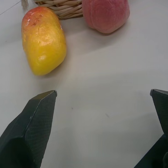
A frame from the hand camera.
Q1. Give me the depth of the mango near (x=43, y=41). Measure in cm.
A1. 15.2 cm

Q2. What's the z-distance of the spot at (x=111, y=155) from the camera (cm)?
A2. 10.8 cm

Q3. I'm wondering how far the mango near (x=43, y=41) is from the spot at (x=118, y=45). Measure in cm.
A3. 9.0 cm

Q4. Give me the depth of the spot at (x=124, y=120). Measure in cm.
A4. 11.8 cm

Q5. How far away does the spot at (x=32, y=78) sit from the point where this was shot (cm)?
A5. 18.4 cm

